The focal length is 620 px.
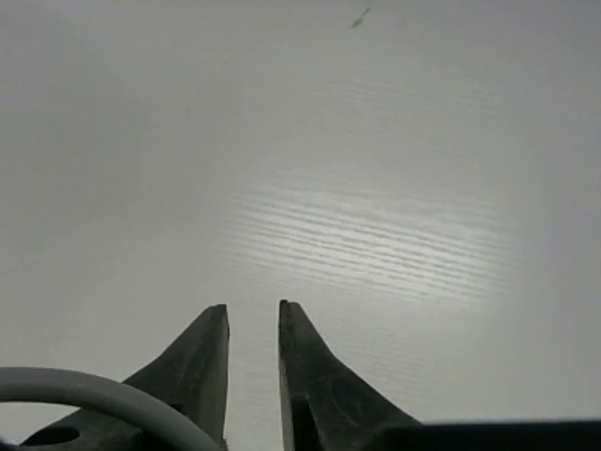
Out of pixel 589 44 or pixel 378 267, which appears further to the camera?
pixel 589 44

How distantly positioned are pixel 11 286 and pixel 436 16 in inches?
12.21

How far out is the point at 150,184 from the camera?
0.360 m

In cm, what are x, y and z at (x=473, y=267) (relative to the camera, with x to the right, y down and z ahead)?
(10.3, 2.5, 37.1)

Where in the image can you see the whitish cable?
[7,387]

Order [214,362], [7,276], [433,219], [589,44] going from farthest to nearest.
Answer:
[589,44], [433,219], [7,276], [214,362]

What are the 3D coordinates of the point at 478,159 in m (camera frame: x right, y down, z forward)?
(0.110, -0.040, 0.387)

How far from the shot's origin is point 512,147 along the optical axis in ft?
1.284

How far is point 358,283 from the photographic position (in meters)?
0.362

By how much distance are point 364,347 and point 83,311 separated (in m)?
0.160

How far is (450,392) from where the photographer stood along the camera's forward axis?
1.158 ft

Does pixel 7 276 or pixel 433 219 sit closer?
pixel 7 276

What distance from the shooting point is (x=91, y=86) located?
1.211ft

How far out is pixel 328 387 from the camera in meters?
0.092

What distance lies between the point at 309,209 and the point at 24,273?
168 mm

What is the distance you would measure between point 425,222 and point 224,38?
0.169 meters

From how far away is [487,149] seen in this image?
389mm

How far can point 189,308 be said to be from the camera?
0.347 metres
